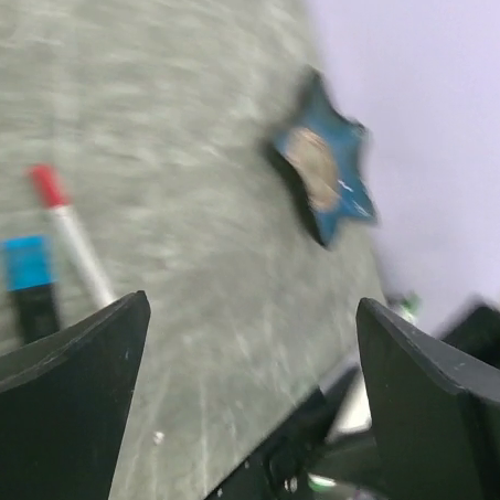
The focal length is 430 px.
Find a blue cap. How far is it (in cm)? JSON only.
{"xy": [24, 254], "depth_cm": 27.4}
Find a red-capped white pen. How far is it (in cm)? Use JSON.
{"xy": [44, 179], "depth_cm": 29.6}
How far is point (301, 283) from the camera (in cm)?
51.3
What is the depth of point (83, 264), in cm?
31.0
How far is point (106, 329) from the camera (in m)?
0.11
